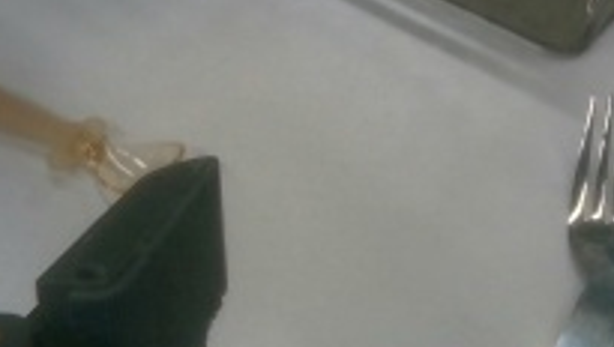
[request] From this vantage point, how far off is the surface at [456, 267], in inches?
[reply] From the lens, the surface at [456, 267] is about 8.0 inches away.
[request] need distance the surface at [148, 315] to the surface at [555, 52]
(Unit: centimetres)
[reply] The surface at [555, 52] lies at a distance from the surface at [148, 315] of about 22.1 centimetres.
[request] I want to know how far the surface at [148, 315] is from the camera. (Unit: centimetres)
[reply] The camera sees the surface at [148, 315] at a depth of 7.3 centimetres.
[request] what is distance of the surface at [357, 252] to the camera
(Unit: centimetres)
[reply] The camera is separated from the surface at [357, 252] by 21.4 centimetres.
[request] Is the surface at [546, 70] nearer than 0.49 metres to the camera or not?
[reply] yes
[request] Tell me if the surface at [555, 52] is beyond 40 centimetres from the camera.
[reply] no
